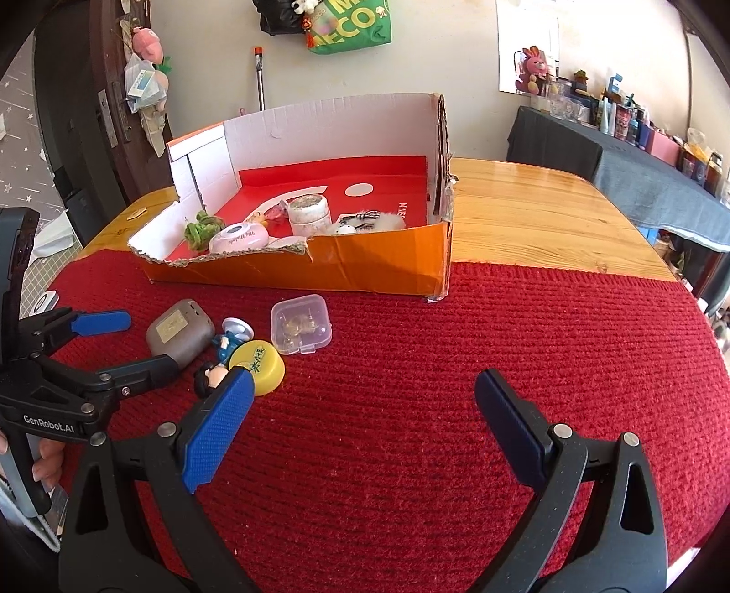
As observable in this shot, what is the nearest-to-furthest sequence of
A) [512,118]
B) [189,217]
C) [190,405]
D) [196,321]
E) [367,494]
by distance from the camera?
[367,494]
[190,405]
[196,321]
[189,217]
[512,118]

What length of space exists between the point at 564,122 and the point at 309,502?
3.587ft

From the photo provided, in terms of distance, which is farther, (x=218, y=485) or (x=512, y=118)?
(x=512, y=118)

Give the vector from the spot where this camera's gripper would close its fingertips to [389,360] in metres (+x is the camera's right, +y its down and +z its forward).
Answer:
(0.013, 0.000, 0.017)

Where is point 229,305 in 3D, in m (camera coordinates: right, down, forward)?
(-0.097, 0.010, 0.189)

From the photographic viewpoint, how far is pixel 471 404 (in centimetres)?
12.1

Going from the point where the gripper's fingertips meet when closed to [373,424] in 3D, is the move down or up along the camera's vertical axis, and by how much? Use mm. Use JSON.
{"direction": "down", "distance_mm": 25}

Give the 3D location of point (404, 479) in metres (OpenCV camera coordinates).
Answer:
(0.017, 0.080, 0.099)

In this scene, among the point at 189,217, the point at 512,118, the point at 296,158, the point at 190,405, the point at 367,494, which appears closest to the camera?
the point at 367,494

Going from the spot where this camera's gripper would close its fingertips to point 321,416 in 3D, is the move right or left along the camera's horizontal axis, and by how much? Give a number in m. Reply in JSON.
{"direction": "left", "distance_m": 0.021}

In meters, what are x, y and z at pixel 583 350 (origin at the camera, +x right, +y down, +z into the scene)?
(0.133, 0.036, 0.129)

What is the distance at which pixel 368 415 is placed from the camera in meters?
0.123

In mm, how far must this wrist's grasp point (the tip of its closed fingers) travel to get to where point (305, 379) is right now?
35

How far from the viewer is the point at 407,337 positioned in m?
0.155

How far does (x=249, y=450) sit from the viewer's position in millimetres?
112

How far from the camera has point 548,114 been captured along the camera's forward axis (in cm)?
75.6

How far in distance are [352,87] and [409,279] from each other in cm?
121.1

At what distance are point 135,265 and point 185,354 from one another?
0.217 metres

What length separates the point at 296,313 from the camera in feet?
0.522

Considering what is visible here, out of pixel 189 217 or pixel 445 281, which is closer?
pixel 445 281

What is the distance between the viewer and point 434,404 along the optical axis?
0.124 m

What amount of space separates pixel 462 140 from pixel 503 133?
7.84 inches

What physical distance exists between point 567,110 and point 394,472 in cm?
130.1

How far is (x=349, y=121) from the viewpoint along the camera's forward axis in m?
0.288

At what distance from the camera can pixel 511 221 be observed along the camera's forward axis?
250mm

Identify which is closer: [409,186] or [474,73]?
[409,186]

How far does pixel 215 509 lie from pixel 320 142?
0.361 m
